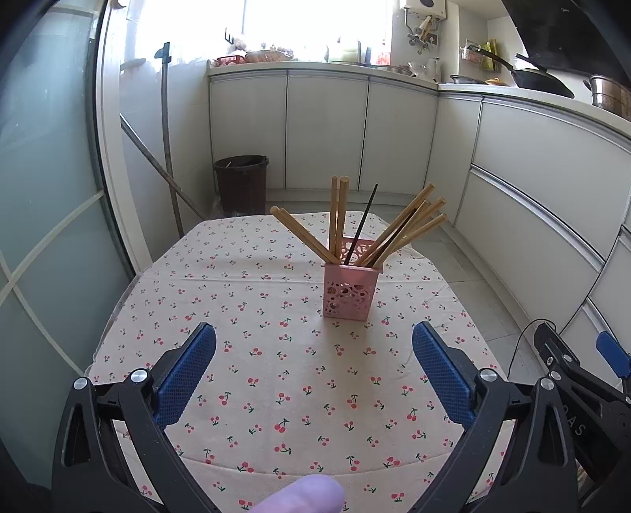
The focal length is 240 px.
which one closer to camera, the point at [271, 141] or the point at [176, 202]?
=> I'd say the point at [176, 202].
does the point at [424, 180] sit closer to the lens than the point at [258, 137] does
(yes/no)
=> No.
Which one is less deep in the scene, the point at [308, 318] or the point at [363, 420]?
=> Pretty sure it's the point at [363, 420].
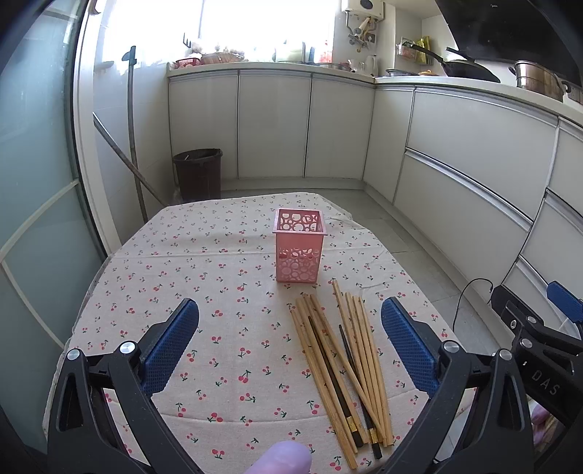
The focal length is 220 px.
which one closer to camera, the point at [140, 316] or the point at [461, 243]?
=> I'd say the point at [140, 316].
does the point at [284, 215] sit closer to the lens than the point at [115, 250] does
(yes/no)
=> Yes.
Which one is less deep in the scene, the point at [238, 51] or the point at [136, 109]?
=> Pretty sure it's the point at [136, 109].
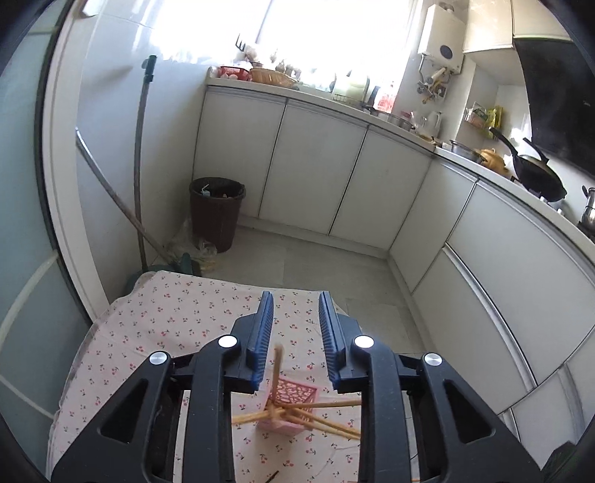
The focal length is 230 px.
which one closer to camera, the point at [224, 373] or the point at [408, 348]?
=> I'd say the point at [224, 373].
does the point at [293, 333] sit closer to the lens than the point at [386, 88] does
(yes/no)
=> Yes.
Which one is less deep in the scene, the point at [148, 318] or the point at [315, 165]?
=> Pretty sure it's the point at [148, 318].
